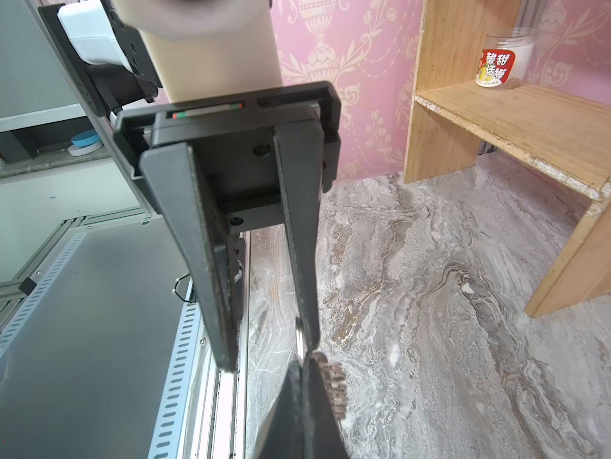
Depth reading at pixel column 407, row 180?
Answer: From the viewpoint of this photo, pixel column 407, row 180 is 71.0 cm away.
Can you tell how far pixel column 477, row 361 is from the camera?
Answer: The camera sees pixel column 477, row 361 at a depth of 38.9 cm.
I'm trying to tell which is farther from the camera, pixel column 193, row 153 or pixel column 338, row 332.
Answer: Measured from the camera, the farther of pixel column 193, row 153 and pixel column 338, row 332 is pixel column 338, row 332.
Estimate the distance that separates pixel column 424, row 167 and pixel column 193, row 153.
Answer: From pixel column 424, row 167 to pixel column 193, row 153 it is 69.8 cm.
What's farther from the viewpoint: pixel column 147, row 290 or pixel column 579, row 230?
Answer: Comparing how far pixel column 147, row 290 and pixel column 579, row 230 are from the camera, the farther is pixel column 147, row 290.
